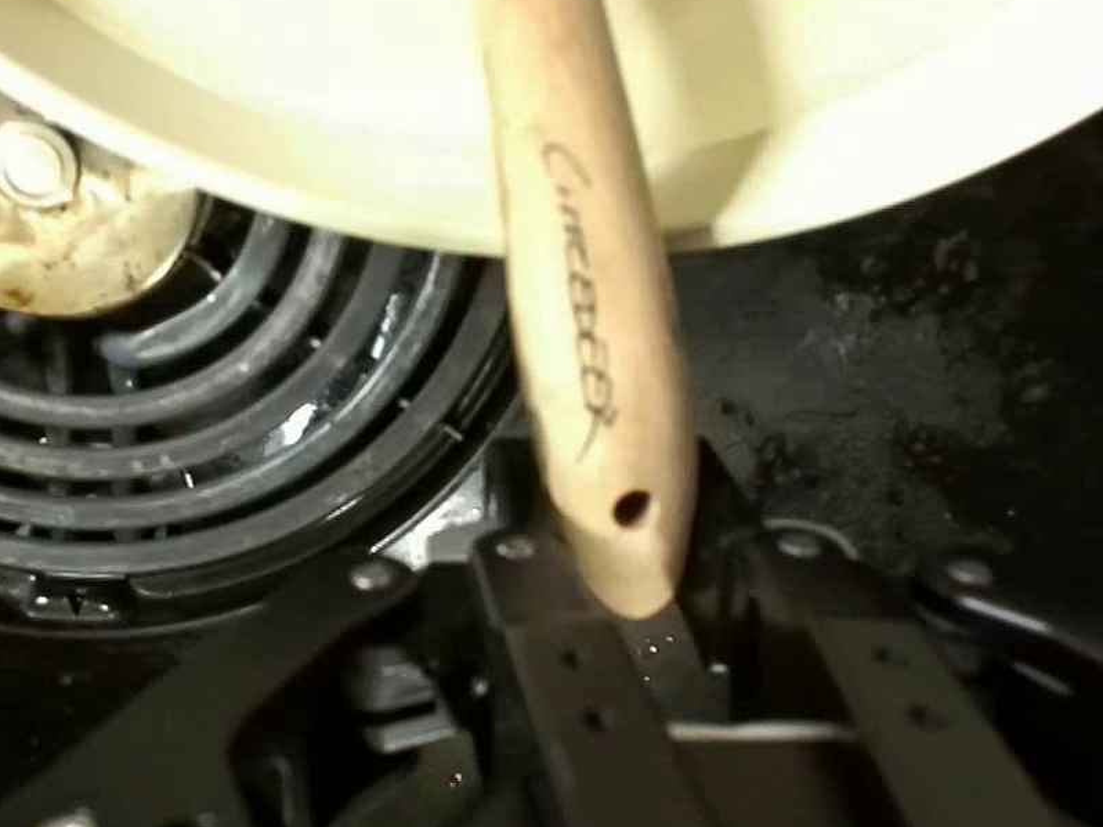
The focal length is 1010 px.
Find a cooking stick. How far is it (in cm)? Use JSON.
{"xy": [592, 295], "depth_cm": 13.5}
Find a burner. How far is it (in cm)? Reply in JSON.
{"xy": [69, 468], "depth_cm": 21.1}
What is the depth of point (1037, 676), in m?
0.110
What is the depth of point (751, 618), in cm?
12.7
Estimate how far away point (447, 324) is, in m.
0.210
